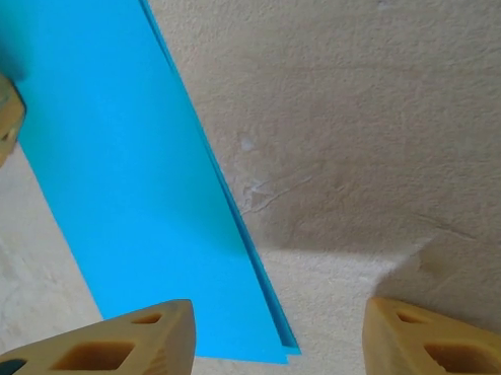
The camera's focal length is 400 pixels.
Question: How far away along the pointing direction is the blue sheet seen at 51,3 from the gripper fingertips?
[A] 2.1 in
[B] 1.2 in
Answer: A

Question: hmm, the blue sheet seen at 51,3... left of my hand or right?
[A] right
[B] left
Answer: B

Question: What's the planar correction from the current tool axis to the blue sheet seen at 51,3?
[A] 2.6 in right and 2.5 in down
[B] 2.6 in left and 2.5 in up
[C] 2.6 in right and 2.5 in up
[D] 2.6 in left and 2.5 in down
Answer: B

